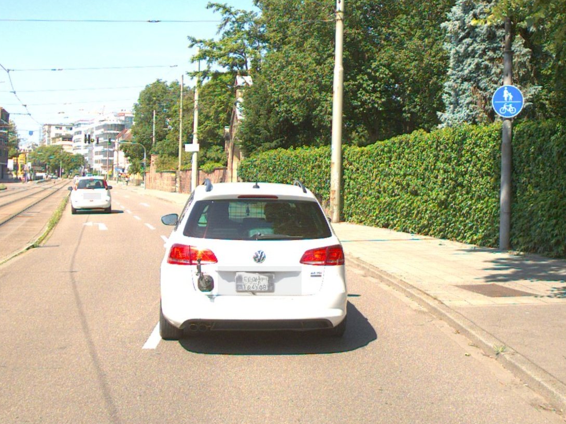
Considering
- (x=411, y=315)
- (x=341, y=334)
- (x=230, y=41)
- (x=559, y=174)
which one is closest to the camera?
(x=341, y=334)

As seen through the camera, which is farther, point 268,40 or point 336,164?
point 268,40

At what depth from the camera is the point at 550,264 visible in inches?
506

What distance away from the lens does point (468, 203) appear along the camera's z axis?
1849 cm

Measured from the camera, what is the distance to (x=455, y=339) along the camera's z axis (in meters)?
7.81

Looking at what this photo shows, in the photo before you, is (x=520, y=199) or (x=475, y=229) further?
(x=475, y=229)

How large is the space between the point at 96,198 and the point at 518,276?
26.2 m

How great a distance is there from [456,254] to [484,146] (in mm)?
3208

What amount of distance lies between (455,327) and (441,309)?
46.9 inches

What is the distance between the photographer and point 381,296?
1059 cm

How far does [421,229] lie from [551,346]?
46.0 ft

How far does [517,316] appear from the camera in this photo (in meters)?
8.57

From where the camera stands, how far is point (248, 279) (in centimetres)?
672

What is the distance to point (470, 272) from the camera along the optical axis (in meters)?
12.3

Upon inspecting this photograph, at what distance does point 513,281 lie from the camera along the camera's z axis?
446 inches

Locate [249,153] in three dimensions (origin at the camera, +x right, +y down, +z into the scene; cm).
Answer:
(-168, -281, 4213)

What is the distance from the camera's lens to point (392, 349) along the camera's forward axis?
7.31 metres

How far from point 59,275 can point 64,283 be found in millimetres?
1364

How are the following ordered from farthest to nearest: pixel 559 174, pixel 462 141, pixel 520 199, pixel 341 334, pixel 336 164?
pixel 336 164 → pixel 462 141 → pixel 520 199 → pixel 559 174 → pixel 341 334

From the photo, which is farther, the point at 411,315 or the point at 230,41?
the point at 230,41

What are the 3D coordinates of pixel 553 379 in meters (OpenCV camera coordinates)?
(1.95, 1.15, 6.04)

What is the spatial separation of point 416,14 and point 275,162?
10.4 meters

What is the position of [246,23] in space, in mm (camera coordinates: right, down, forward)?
(-2092, -10445, 48231)
